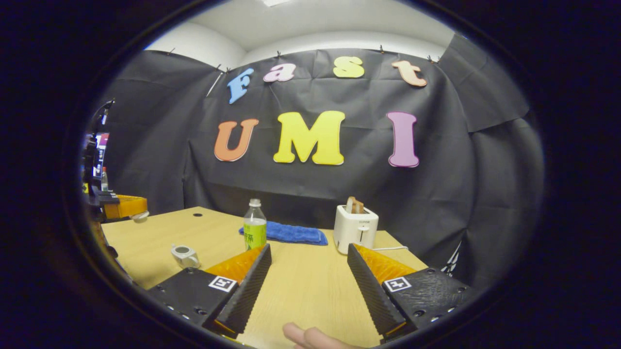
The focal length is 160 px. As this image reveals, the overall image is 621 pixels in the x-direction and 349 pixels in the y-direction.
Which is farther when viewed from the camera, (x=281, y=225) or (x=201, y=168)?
(x=201, y=168)

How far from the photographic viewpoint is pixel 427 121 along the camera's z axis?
1.858ft

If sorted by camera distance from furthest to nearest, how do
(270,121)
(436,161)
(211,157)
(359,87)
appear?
1. (211,157)
2. (270,121)
3. (359,87)
4. (436,161)

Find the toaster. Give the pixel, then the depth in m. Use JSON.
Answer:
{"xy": [355, 229], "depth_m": 0.451}

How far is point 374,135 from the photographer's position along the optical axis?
2.138ft

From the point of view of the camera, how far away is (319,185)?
72.2 centimetres

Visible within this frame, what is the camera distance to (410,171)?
0.599 metres

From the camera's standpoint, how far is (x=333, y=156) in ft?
2.326

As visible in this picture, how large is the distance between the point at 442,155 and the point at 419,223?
15.04 inches

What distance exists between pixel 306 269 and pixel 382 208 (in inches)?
18.16

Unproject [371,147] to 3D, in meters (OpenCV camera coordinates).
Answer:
(0.269, -0.156, 0.654)

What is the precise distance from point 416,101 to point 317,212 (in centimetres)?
84.6

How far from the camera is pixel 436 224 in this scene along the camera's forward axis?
0.542 meters

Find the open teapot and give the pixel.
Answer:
(185, 255)

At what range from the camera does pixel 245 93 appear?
0.921m

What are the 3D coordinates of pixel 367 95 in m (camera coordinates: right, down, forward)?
(0.292, -0.497, 0.682)

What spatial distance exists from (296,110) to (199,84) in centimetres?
121.2

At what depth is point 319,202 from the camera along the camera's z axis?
71.9 cm

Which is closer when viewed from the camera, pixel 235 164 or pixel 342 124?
pixel 342 124
